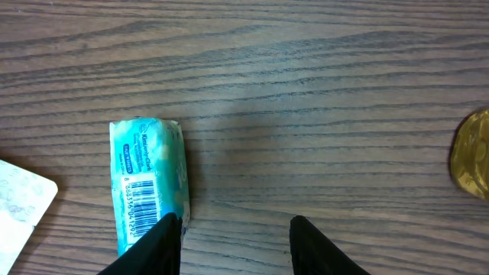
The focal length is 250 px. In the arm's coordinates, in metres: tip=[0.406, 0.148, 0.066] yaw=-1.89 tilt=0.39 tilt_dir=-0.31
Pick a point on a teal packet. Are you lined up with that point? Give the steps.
Teal packet: at (148, 164)
Where the gripper would land: (243, 184)
Offset right in the picture ≈ -0.045 m
Offset up in the picture ≈ 0.020 m
Picture right, in the arm's axes = (cos(yaw), sin(yaw)) = (cos(-1.89), sin(-1.89)) = (-0.314, -0.949)
Picture up, in the arm's axes = (-sin(yaw), cos(yaw)) = (0.949, -0.314)
Move = offset right × picture right + offset up × picture up = -0.045 × (-0.314, -0.949) + 0.020 × (0.949, -0.314) = (0.033, 0.036) m
Goal = tip + move = (0.406, 0.148) + (0.033, 0.036) = (0.439, 0.184) m
Distance to move = √(0.033² + 0.036²) = 0.049 m
Lined up (within 0.02 m)? 0.049 ≥ 0.02, so no
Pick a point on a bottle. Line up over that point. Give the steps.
Bottle: at (469, 160)
Where the gripper would land: (243, 184)
Offset right in the picture ≈ 0.137 m
Offset up in the picture ≈ 0.018 m
Picture right, in the arm's axes = (cos(yaw), sin(yaw)) = (cos(-1.89), sin(-1.89)) = (-0.314, -0.949)
Picture up, in the arm's axes = (-sin(yaw), cos(yaw)) = (0.949, -0.314)
Move = offset right × picture right + offset up × picture up = 0.137 × (-0.314, -0.949) + 0.018 × (0.949, -0.314) = (-0.026, -0.136) m
Goal = tip + move = (0.406, 0.148) + (-0.026, -0.136) = (0.380, 0.012) m
Distance to move = √((-0.026)² + (-0.136)²) = 0.138 m
Lined up to begin with (within 0.02 m)? 0.138 ≥ 0.02, so no
